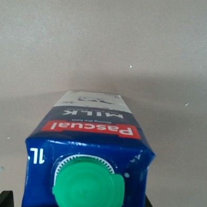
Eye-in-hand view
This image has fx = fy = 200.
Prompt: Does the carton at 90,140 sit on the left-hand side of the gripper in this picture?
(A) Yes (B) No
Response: B

